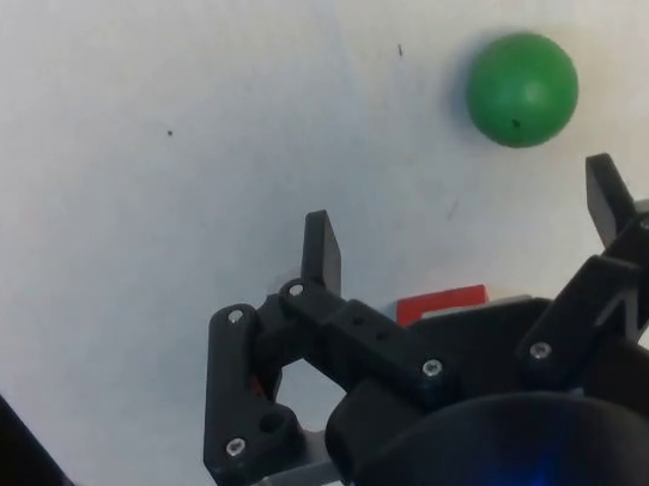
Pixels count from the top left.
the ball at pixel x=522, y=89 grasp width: 4 centimeters
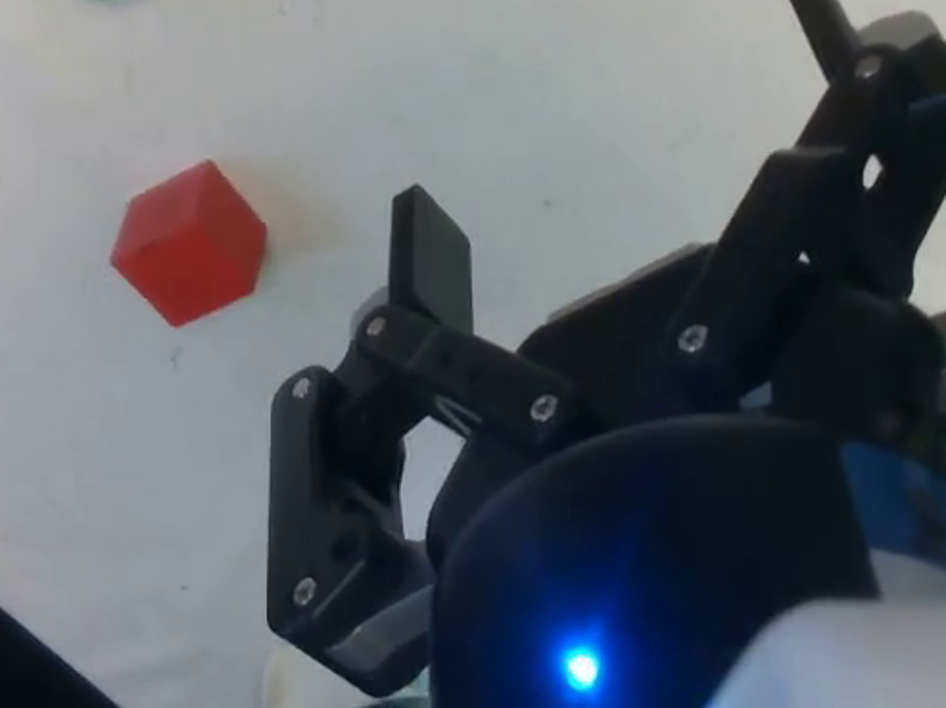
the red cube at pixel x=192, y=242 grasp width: 7 centimeters
